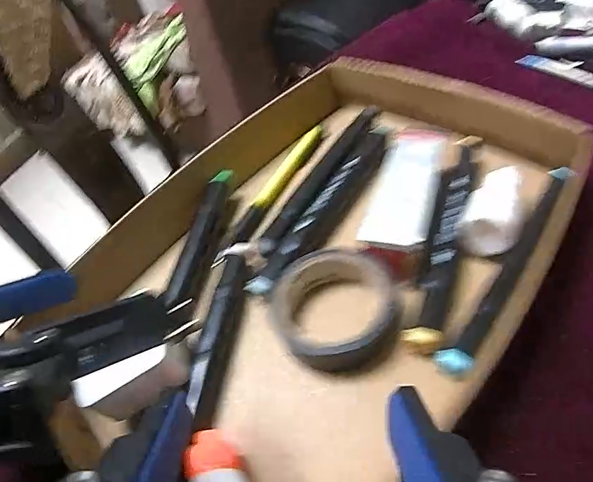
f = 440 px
which is nearer, the point at (50, 202) or the point at (434, 356)
Tell me briefly.
Going with the point at (434, 356).
Which is the far one, the point at (468, 8) or the point at (162, 369)? Tell me briefly.
The point at (468, 8) sits farther back.
What's the range from the camera to the point at (560, 222) in millimetres? Tell me briefly.
Its depth is about 173 mm.
Say how far the point at (434, 356) is from the point at (468, 8). I need it in millimetres. Tell me briefly.
approx 462 mm
Give the depth of the point at (313, 425) relative to the camera. I need it in millimetres. Tell me briefly.
Maybe 172 mm.
